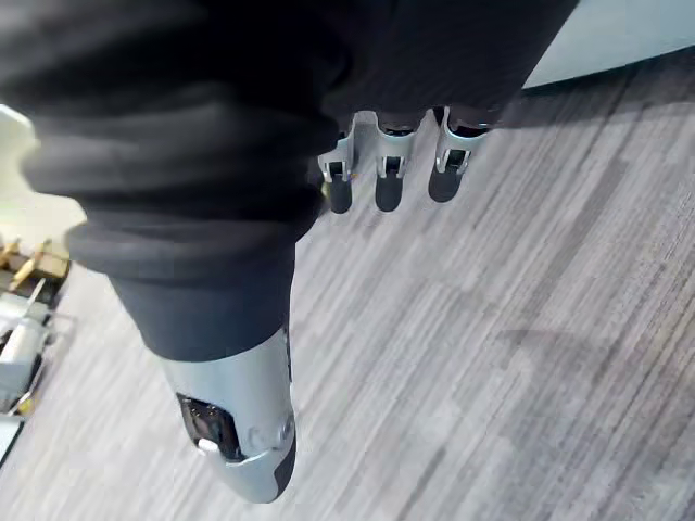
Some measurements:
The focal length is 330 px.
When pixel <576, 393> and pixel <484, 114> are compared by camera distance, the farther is pixel <576, 393>.
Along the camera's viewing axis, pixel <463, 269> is 66.9 cm out.
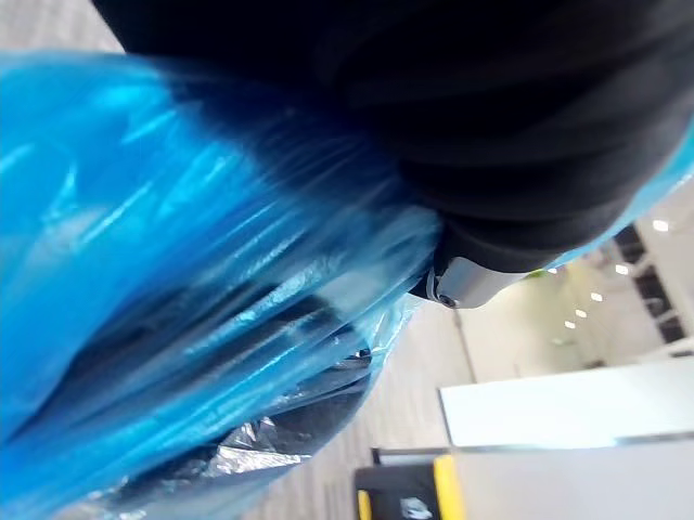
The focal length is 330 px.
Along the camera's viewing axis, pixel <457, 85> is 4.8 cm out.
